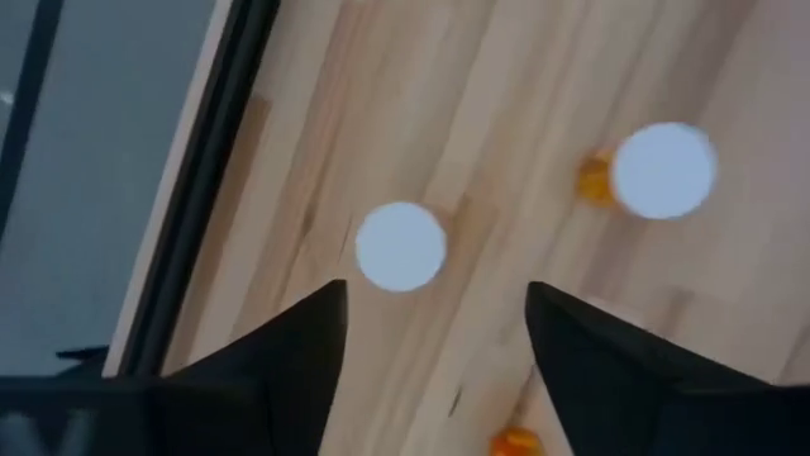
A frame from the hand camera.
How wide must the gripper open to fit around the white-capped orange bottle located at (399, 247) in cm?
4.6
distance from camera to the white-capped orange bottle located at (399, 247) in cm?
20.3
